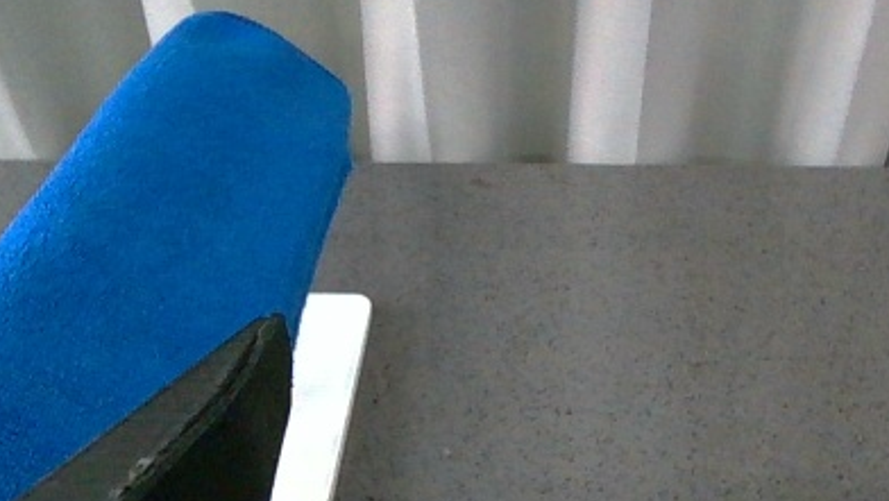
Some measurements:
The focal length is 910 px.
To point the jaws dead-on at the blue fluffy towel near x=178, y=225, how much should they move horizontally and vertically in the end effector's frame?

147 mm to the left, 111 mm down

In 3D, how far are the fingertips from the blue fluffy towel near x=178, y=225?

roughly 267 mm

